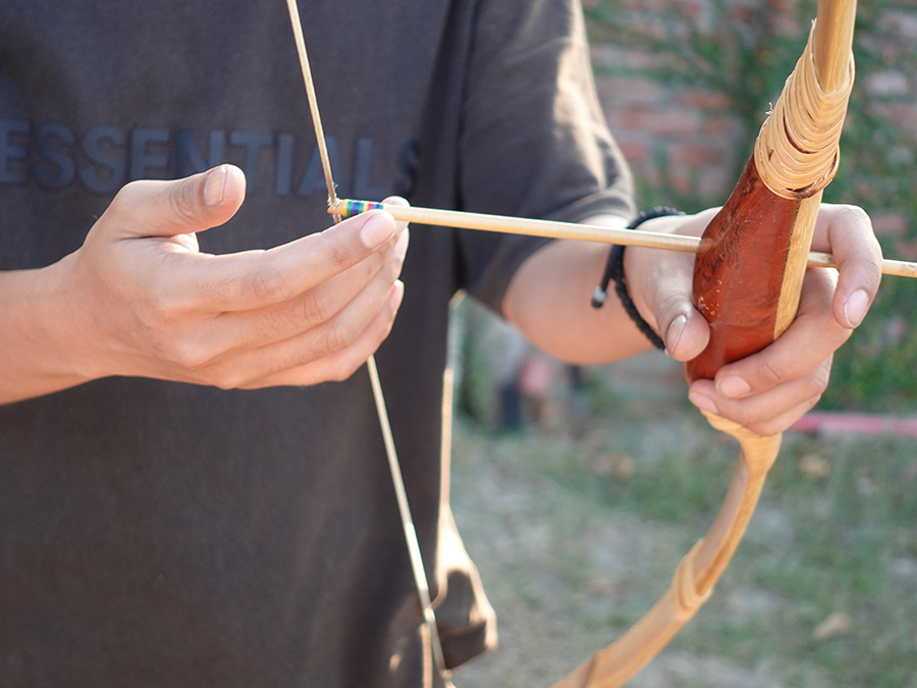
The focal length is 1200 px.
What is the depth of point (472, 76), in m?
0.68
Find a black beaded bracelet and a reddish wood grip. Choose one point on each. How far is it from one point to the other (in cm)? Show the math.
Black beaded bracelet: at (619, 277), depth ≈ 59.8 cm
Reddish wood grip: at (741, 273), depth ≈ 52.8 cm
Gap across the image ≈ 4.4 cm
Depth gap = 59.8 - 52.8 = 7.0 cm
Straight-line distance = sqrt(gap across the image^2 + depth gap^2) = sqrt(4.4^2 + 7.0^2) = 8.3 cm
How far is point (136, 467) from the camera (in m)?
0.61
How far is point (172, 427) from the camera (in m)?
0.62
